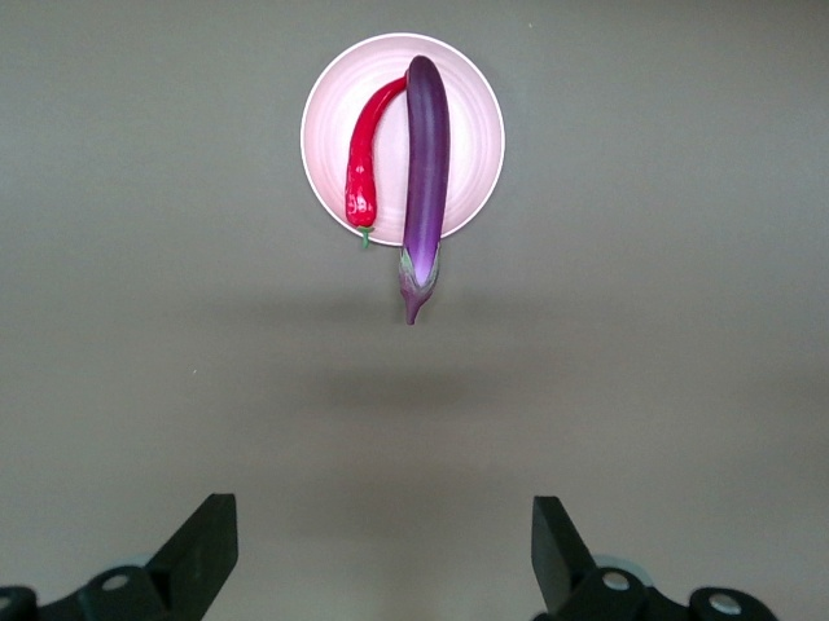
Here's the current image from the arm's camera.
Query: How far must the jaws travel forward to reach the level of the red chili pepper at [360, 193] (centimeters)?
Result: 33.6 cm
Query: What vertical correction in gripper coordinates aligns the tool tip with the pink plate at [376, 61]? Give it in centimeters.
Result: up by 27.9 cm
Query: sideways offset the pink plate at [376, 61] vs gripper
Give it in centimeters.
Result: left by 3.1 cm
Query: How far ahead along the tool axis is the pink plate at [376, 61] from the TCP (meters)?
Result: 0.343 m
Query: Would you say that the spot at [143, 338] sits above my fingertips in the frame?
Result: yes
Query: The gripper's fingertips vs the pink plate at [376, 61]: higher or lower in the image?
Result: lower
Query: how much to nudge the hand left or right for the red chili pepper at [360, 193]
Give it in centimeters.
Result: left by 4.6 cm
